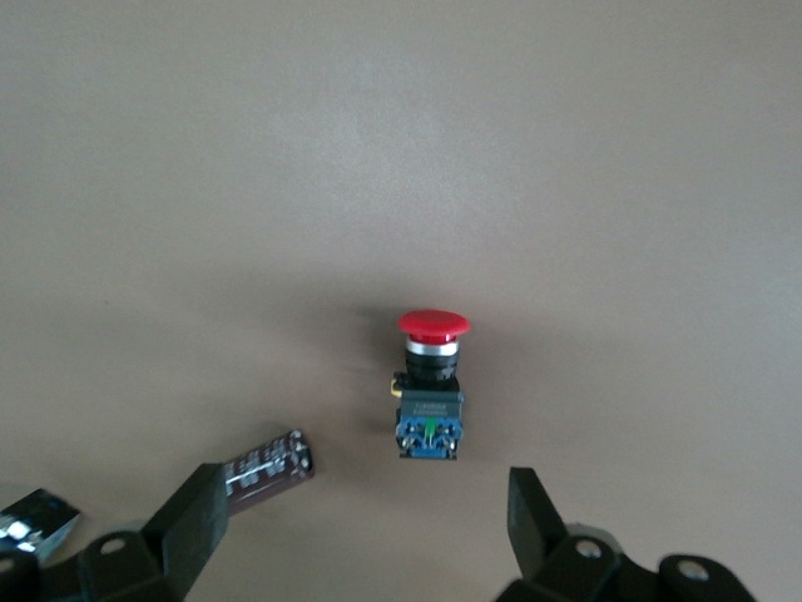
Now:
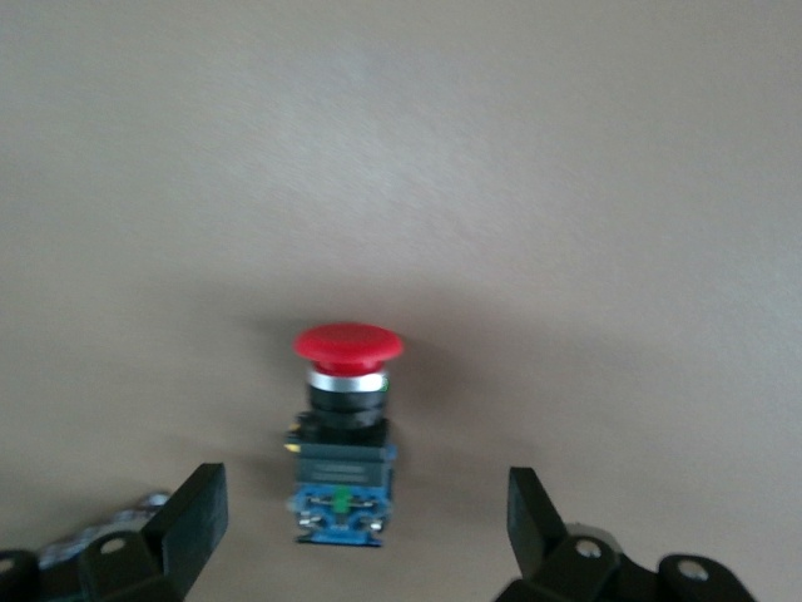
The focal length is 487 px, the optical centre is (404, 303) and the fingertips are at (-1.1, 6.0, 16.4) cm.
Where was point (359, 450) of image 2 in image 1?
[443, 394]
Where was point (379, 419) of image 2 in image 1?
[454, 374]
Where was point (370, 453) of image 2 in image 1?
[450, 396]
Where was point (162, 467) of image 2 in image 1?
[297, 411]
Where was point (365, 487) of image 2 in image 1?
[446, 419]
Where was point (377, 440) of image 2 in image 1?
[455, 388]
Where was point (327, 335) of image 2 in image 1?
[418, 317]
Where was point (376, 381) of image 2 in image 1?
[453, 348]
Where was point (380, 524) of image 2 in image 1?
[455, 445]
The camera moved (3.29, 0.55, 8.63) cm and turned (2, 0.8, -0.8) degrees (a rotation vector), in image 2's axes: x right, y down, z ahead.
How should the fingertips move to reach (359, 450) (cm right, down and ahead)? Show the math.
Same point in image 1: (443, 394)
Lens distortion: small
With the camera's turn undone = (443, 394) rotated by (-2, -0.8, 0.8) degrees = (435, 412)
Shift in x = 435 − 359 = 76 px
Pixels from centre = 435 − 404 = 31 px
Depth = (focal length × move right − pixels from centre × move ahead) / shift = (487 × 3.29 − 31 × 8.63) / 76 = (1602.23 − 267.53) / 76 = 1334.7 / 76 = 17.6 cm
Right of the camera = (x − centre x) × depth / focal length = (359 − 404) × 17.6 / 487 = -1.6 cm
Down from the camera = (y − centre y) × depth / focal length = (450 − 303) × 17.6 / 487 = 5.3 cm
Offset = (right, down, depth) − fingertips = (-1.6, 5.3, 17.6) − (-1.1, 6.0, 16.4) = (-0.5, -0.7, 1.2) cm
Between the fingers? maybe
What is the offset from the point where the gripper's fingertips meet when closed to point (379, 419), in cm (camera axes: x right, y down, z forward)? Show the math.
Same point in image 1: (454, 374)
Lens distortion: small
With the camera's turn undone = (454, 374) rotated by (-2, -0.8, 0.8) degrees = (446, 392)
Shift in x = 446 − 379 = 67 px
Pixels from centre = 446 − 404 = 42 px
Depth = (focal length × move right − pixels from centre × move ahead) / shift = (487 × 3.29 − 42 × 8.63) / 67 = (1602.23 − 362.46) / 67 = 1239.77 / 67 = 18.5 cm
Right of the camera = (x − centre x) × depth / focal length = (379 − 404) × 18.5 / 487 = -0.9 cm
Down from the camera = (y − centre y) × depth / focal length = (419 − 303) × 18.5 / 487 = 4.4 cm
Offset = (right, down, depth) − fingertips = (-0.9, 4.4, 18.5) − (-1.1, 6.0, 16.4) = (0.2, -1.6, 2.1) cm
Between the fingers? no
